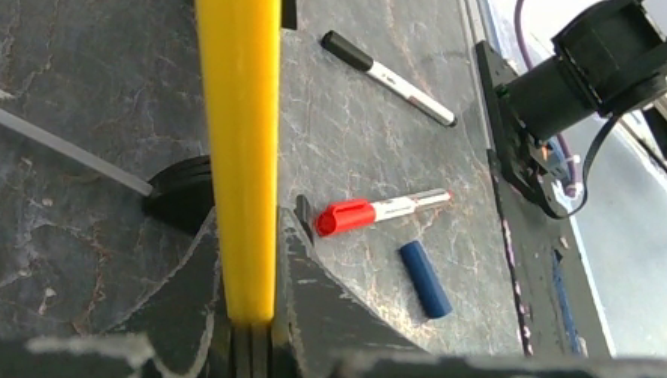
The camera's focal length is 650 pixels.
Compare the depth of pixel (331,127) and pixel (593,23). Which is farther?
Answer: pixel (593,23)
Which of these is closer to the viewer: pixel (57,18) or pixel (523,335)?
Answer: pixel (57,18)
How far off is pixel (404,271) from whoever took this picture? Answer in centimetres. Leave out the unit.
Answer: 35.9
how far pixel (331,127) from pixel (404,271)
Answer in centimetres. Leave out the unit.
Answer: 8.9
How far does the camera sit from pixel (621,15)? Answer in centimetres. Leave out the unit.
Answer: 53.1
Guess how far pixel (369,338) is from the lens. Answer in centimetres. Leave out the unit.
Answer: 8.6
